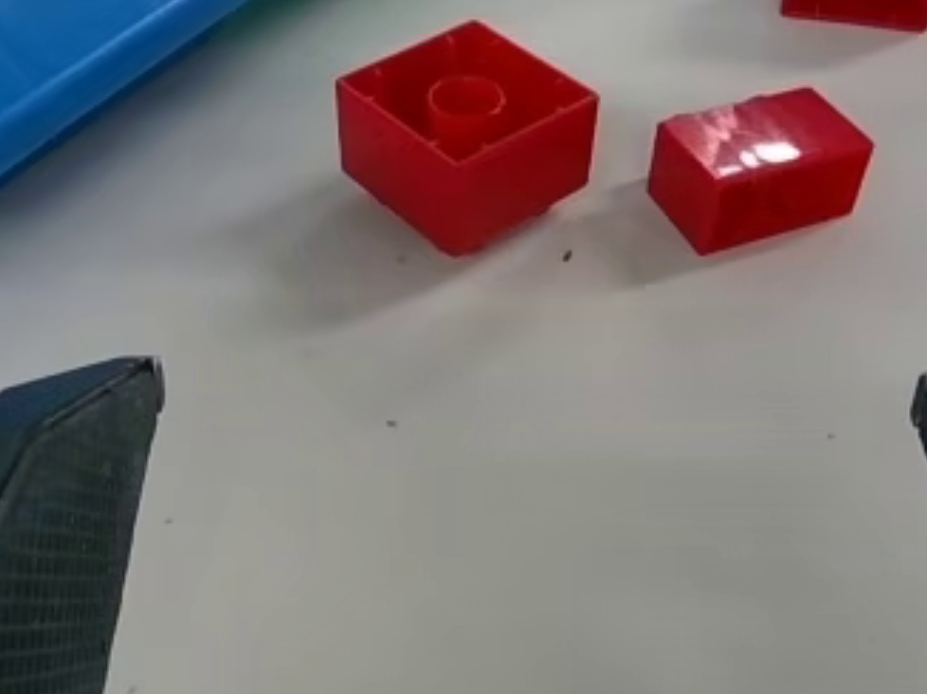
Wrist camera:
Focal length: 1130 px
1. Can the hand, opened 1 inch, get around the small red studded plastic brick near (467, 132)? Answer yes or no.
no
